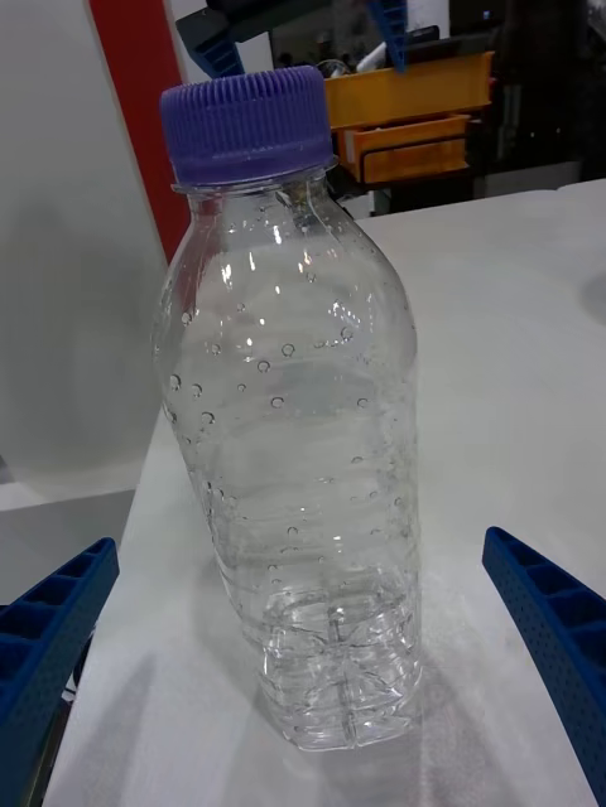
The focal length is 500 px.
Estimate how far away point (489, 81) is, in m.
1.168
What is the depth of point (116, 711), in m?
0.198
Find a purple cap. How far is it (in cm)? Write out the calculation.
Pixel: (248, 130)
Opposite edges: (166, 139), (326, 116)
Size in the image = √((326 - 166)² + (139 - 116)²) = 162 px
Actual size ≈ 2.9 cm
Distance from the camera = focal length · actual size / size in the image = 500 · 2.9 / 162 = 9.0 cm
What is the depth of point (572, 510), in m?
0.257
